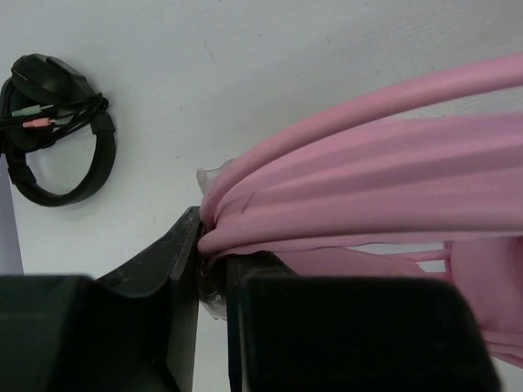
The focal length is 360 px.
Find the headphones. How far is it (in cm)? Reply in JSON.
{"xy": [48, 100], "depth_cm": 40.3}
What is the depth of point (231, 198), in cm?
11.1
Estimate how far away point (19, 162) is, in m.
0.465
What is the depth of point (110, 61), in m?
0.441
